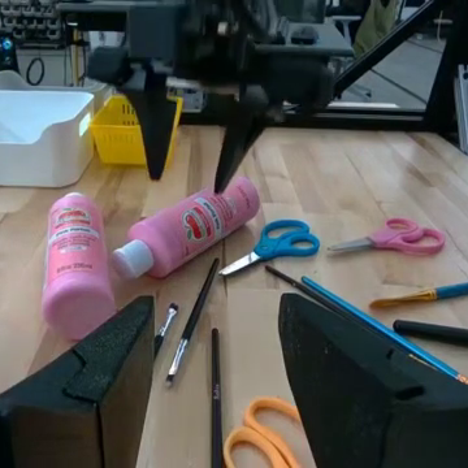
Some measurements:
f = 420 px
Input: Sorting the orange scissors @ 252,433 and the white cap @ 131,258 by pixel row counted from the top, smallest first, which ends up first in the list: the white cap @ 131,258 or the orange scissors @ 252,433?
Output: the white cap
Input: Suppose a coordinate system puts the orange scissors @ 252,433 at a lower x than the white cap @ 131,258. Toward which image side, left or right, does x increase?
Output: left
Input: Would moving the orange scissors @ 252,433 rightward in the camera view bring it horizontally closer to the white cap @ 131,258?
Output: no
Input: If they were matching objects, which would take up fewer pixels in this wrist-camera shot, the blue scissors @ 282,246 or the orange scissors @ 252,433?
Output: the blue scissors
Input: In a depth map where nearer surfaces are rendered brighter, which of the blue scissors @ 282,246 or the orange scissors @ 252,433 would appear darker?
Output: the blue scissors
